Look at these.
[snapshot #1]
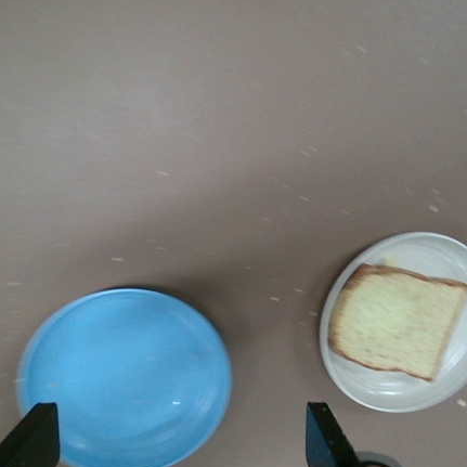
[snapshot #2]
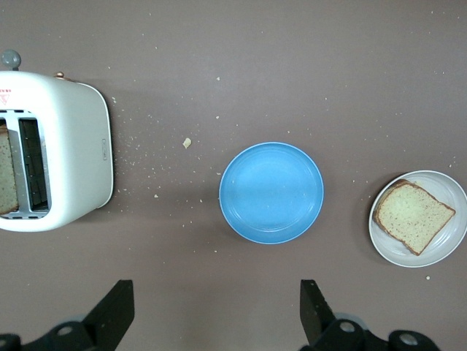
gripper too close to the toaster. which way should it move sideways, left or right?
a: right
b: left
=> a: right
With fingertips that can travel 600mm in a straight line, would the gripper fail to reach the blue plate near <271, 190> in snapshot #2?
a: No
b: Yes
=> a: No
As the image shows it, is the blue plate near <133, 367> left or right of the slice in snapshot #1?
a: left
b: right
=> a: left
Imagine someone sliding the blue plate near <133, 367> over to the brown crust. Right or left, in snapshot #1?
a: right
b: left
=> a: right
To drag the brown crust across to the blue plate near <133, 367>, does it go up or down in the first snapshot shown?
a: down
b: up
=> a: down
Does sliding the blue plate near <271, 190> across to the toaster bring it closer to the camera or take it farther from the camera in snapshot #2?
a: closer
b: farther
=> a: closer
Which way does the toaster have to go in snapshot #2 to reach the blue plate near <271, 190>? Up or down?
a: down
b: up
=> a: down
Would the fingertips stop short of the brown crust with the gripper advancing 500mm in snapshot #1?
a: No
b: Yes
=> a: No
